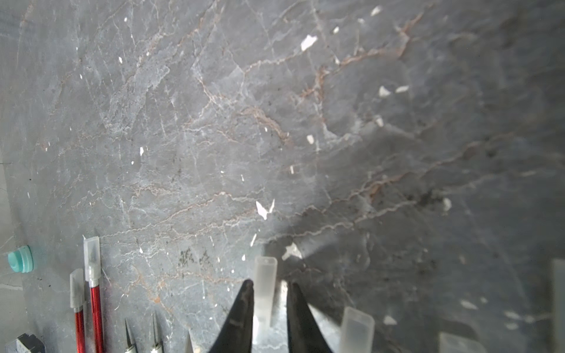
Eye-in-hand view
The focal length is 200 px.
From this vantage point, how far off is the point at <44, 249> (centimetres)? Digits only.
29.8
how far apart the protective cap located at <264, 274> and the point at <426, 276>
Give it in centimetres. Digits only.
7.2
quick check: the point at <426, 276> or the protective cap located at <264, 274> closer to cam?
point at <426, 276>
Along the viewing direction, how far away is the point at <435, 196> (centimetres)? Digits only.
7.0
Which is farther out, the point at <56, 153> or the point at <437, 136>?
point at <56, 153>
